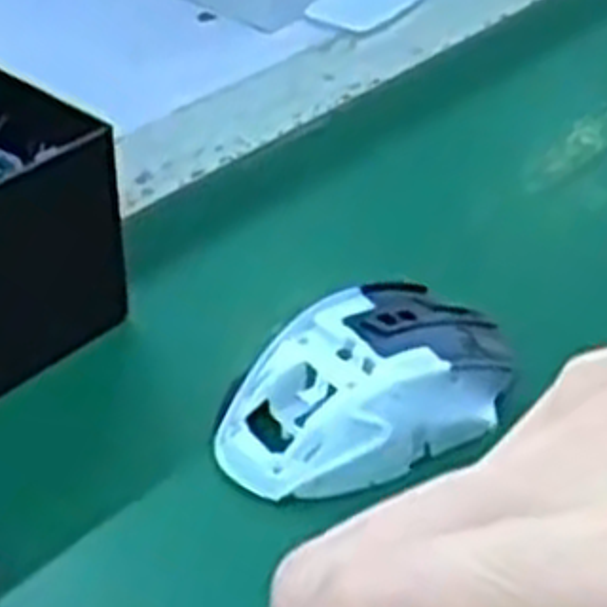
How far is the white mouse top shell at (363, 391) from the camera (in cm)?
49.9
